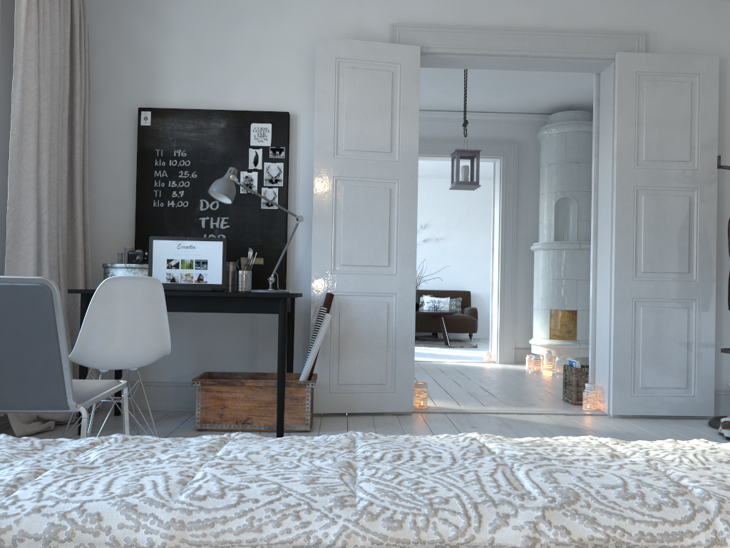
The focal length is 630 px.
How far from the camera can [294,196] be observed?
407 centimetres

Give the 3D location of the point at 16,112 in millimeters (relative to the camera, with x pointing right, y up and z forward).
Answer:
(-1717, 854, 3117)

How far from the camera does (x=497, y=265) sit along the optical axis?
7193 mm

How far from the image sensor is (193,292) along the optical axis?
327 cm

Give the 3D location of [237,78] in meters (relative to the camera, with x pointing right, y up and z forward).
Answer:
(-0.82, 1.33, 4.06)

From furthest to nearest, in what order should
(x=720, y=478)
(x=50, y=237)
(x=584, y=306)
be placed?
1. (x=584, y=306)
2. (x=50, y=237)
3. (x=720, y=478)

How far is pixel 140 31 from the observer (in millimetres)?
4045

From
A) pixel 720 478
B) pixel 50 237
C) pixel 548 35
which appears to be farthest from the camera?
pixel 548 35

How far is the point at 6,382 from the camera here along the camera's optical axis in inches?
66.9

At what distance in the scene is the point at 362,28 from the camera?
409 centimetres

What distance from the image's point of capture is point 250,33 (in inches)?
160

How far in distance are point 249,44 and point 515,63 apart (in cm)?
175

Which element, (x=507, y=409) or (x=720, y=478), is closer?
(x=720, y=478)

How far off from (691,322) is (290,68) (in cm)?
306

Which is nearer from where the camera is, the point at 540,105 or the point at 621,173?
the point at 621,173

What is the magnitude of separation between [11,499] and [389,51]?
12.7 ft

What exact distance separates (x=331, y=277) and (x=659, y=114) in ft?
7.71

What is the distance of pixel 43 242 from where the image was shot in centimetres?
330

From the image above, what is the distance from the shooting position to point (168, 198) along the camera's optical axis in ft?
13.1

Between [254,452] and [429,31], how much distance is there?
391 cm

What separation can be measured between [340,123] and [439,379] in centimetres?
267

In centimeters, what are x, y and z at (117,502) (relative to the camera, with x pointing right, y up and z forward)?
(-20, -17, 51)

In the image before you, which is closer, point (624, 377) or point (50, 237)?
point (50, 237)
